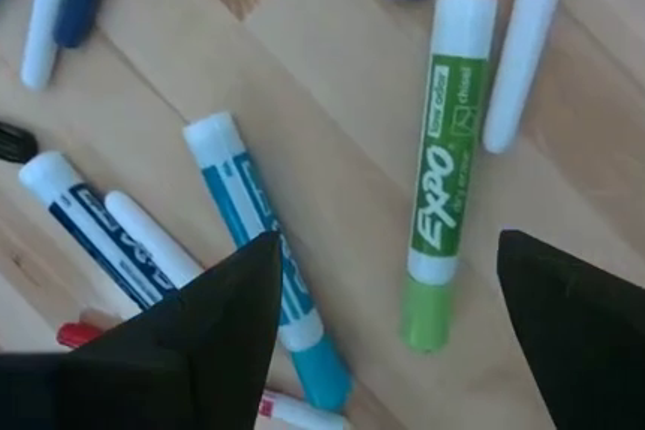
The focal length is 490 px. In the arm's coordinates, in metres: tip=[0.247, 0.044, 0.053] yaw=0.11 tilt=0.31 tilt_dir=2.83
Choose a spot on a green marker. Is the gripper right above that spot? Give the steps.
Green marker: pixel (440, 191)
Going straight down, the gripper lands at: (420, 187)
Error right in the picture ≈ 0.007 m
Error up in the picture ≈ -0.001 m
Picture right, in the arm's axes = (cos(yaw), sin(yaw)) = (cos(0.11), sin(0.11)) = (0.994, 0.110)
Picture up, in the arm's axes = (-sin(yaw), cos(yaw)) = (-0.110, 0.994)
Move = error right * picture right + error up * picture up = 0.007 * (0.994, 0.110) + (-0.001) * (-0.110, 0.994) = (0.007, 0.000) m
Goal = tip + move = (0.247, 0.044) + (0.007, 0.000) = (0.254, 0.044) m
Length of the move = sqrt(0.007^2 + 0.000^2) = 0.007 m
Lined up (within 0.02 m)? 0.007 < 0.02, so yes
